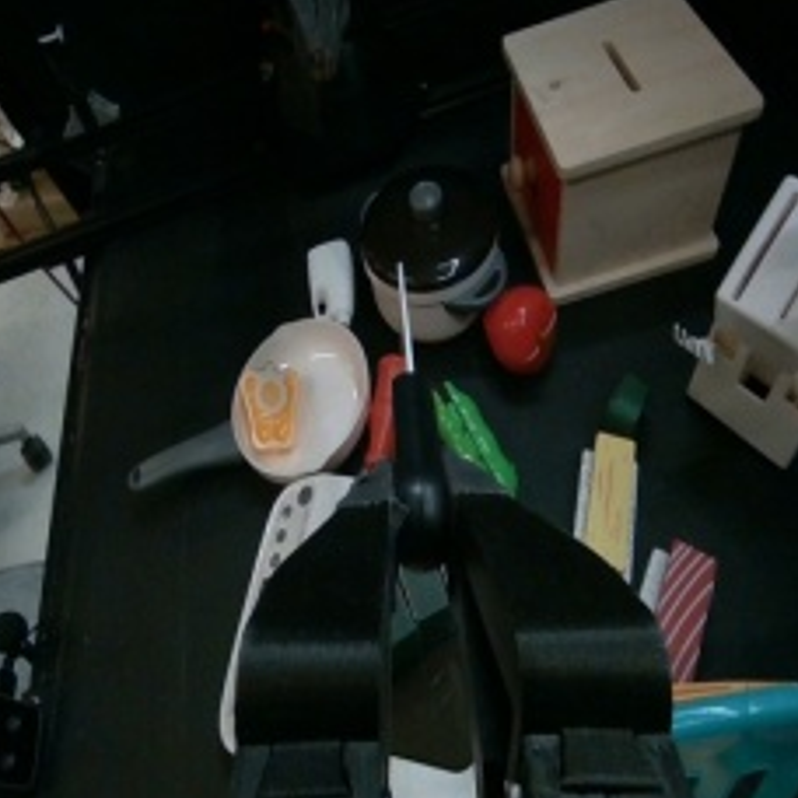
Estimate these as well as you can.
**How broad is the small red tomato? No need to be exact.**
Close to 5 centimetres.

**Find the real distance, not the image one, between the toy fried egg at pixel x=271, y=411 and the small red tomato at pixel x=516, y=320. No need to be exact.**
Just about 20 centimetres.

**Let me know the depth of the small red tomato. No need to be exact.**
About 43 centimetres.

